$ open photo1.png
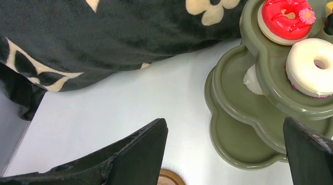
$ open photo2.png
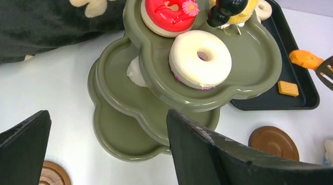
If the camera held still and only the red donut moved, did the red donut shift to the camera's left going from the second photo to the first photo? no
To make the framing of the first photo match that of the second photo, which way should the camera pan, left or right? right
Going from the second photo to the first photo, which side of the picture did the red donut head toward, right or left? right
